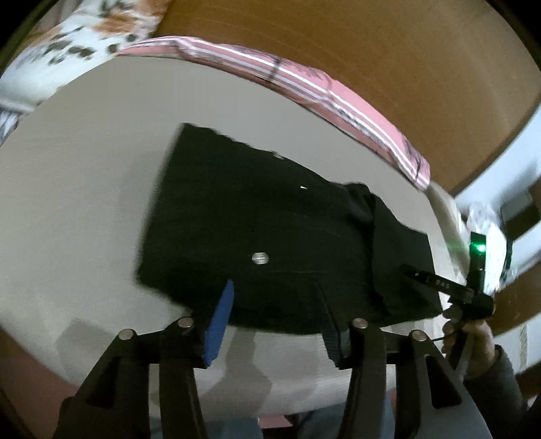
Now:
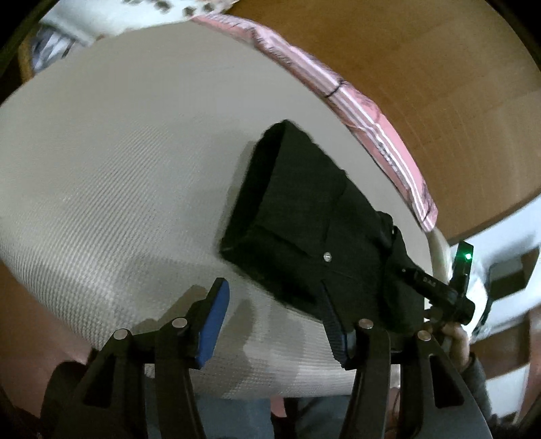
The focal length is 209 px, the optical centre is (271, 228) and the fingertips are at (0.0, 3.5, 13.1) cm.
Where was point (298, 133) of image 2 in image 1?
[196, 131]
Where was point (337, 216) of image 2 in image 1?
[273, 206]
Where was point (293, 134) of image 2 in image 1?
[190, 134]
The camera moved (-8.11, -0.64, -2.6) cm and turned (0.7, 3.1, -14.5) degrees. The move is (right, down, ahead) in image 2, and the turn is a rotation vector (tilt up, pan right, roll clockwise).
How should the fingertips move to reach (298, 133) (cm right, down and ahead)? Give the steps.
Match in image 1: (196, 131)
Lens distortion: too large to triangulate
Depth by eye ≈ 18.3 cm
Right of the camera ≈ 2.5 cm
Down from the camera ≈ -9.0 cm
Offset = (right, down, depth) - fingertips = (2.5, -9.0, 18.3) - (0.0, 3.5, 13.1) = (2.5, -12.5, 5.2) cm
Would closing now pinch that exact spot? no
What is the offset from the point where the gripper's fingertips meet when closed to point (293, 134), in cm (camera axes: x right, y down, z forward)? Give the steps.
Match in image 1: (190, 134)
Lens distortion: too large to triangulate
Depth by eye ≈ 17.8 cm
Right of the camera ≈ 2.0 cm
Down from the camera ≈ -8.6 cm
Offset = (right, down, depth) - fingertips = (2.0, -8.6, 17.8) - (0.0, 3.5, 13.1) = (2.0, -12.1, 4.7) cm
Would closing now pinch that exact spot? no
